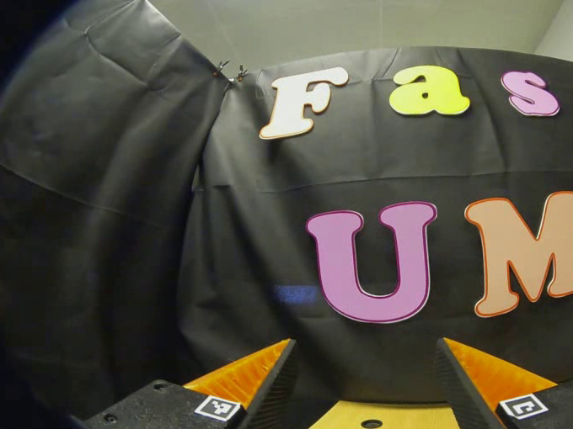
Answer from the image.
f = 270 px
> Give me the depth of the wooden table located at (404, 423).
A) 43.1 cm
B) 89.4 cm
A
> Point (499, 235) — depth?
A) 76.3 cm
B) 46.1 cm
C) 27.8 cm
B
> Checking: how far is point (316, 122) from my camera right now?
A) 167.5 cm
B) 109.9 cm
C) 255.5 cm
D) 72.1 cm
D
> For this image, determine the depth of point (350, 125).
A) 22.4 cm
B) 12.9 cm
C) 38.9 cm
D) 67.5 cm
D
> For this image, determine the depth of point (404, 212).
A) 94.4 cm
B) 160.4 cm
C) 55.6 cm
C
> What's the distance from my viewpoint to point (375, 392)?
A) 53.1 cm
B) 24.7 cm
A
> Not the pixel distance, the real one: how far is point (375, 392) from the wooden table located at (404, 423)?
A) 44.8 cm
B) 13.0 cm
C) 29.7 cm
D) 19.6 cm
B
> Depth to point (349, 411), please.
A) 195.3 cm
B) 103.8 cm
C) 55.1 cm
D) 367.8 cm
C
